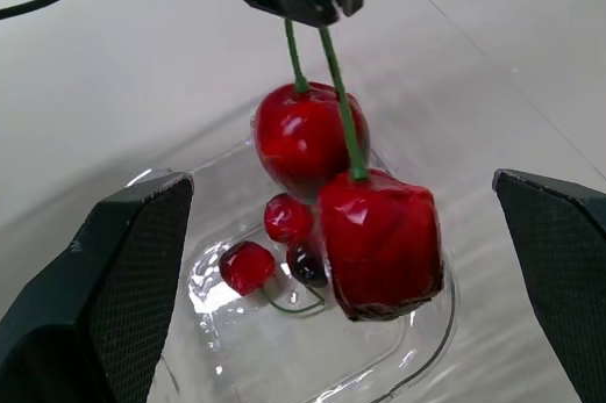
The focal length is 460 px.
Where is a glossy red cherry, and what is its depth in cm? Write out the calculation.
Pixel: (248, 264)
Edges: (227, 284), (263, 249)
Apparent span = sqrt((263 - 227)^2 + (284 - 249)^2) = 50 px
Actual span ≈ 2.8 cm
Depth = focal length * actual span / apparent span = 460 * 2.8 / 50 = 25.8 cm
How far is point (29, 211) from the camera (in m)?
0.34
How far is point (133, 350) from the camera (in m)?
0.07
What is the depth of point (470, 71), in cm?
32.7
